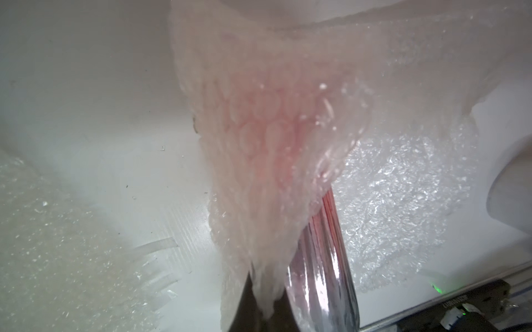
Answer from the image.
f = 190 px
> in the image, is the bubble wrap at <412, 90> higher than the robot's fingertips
Yes.
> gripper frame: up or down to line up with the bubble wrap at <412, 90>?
Up.
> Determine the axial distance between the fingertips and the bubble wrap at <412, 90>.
Approx. 14.5 centimeters.
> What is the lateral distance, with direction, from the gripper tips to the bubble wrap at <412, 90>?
15.6 centimeters to the right.
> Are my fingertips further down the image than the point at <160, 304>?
No.
